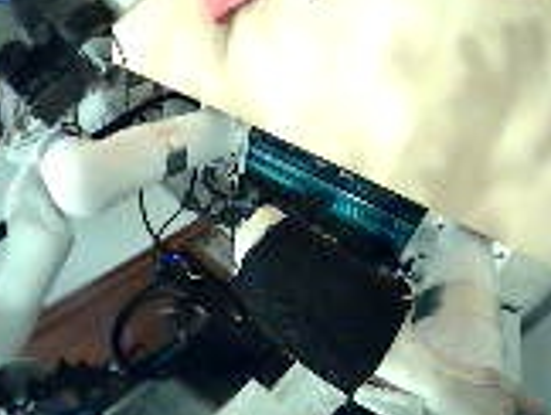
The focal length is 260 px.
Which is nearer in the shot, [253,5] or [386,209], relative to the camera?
[253,5]

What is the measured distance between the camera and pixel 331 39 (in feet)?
0.831

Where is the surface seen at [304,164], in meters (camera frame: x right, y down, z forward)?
(0.049, -0.070, 0.428)

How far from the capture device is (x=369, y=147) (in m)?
0.298

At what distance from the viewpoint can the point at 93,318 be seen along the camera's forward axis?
3.955 feet

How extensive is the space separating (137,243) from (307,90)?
1681 mm

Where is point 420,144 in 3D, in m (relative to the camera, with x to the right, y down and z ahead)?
(0.164, -0.065, 0.260)

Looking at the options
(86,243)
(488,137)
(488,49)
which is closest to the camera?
(488,49)

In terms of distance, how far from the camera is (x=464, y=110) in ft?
0.702

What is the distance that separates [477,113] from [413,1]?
0.443 ft

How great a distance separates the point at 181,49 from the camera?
1.301 ft

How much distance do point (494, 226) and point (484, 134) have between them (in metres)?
0.113

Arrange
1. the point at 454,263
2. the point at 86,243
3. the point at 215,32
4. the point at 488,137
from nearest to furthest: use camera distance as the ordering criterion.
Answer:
the point at 488,137, the point at 454,263, the point at 215,32, the point at 86,243

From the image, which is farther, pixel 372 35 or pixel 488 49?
pixel 372 35

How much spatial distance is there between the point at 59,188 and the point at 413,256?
1.662ft

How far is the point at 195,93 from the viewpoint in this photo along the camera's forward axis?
1.403 feet

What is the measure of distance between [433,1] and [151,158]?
40.5 centimetres

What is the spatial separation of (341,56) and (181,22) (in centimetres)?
31.4

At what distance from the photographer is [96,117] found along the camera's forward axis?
1.160m

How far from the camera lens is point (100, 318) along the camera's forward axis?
1221 mm

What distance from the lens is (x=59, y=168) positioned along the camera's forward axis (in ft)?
0.879

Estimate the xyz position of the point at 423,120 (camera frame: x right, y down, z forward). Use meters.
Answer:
(0.163, -0.088, 0.245)

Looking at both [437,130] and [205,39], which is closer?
[437,130]
